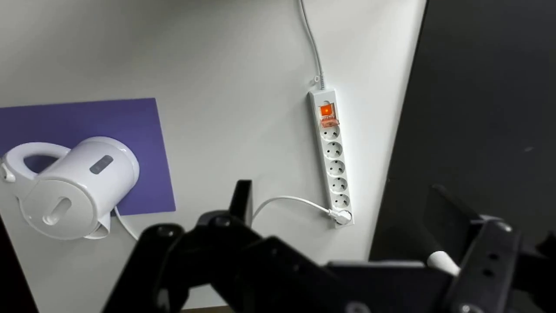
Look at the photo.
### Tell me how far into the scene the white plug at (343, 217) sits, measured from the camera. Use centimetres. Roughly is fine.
Looks like 74 centimetres.

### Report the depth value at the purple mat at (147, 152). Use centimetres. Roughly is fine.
66 centimetres.

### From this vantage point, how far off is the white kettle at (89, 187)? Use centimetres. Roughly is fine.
50 centimetres or so.

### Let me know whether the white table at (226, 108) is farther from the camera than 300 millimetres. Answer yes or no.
Yes.

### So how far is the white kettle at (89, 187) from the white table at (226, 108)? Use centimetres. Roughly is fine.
roughly 28 centimetres

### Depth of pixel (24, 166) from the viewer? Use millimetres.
Approximately 583 millimetres.

